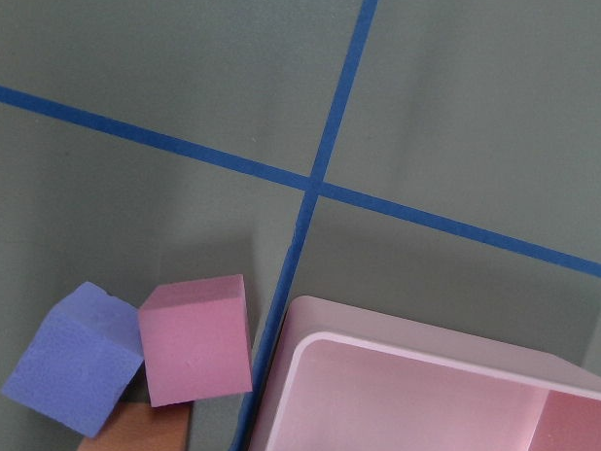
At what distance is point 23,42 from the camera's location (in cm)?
28.5

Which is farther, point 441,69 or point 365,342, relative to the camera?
point 441,69

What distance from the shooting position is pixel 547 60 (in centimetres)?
32.6

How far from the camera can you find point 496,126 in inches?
12.92

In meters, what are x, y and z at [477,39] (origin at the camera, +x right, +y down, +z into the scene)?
(0.125, -0.132, 0.318)

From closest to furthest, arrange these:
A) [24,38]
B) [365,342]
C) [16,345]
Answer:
[365,342]
[24,38]
[16,345]

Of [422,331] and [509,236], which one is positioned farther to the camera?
[509,236]

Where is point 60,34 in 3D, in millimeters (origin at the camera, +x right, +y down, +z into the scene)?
(-154, -123, 287)

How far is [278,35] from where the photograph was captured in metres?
0.303

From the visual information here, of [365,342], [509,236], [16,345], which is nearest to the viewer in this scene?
[365,342]

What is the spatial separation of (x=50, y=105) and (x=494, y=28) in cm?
30.9

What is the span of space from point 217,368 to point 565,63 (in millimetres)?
324

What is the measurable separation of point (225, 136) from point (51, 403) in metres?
0.195

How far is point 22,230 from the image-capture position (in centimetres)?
30.0

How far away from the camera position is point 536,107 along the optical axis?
330 millimetres

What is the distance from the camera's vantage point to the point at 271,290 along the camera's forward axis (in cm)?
32.4

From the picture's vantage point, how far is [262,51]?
0.993 ft

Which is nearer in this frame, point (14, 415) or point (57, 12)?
point (57, 12)

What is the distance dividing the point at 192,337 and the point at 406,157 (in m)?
0.191

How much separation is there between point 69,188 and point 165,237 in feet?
0.232

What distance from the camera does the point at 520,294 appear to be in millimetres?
347

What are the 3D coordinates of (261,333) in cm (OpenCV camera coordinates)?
(-2.9, 7.9, 32.8)

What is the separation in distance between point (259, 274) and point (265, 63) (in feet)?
0.480
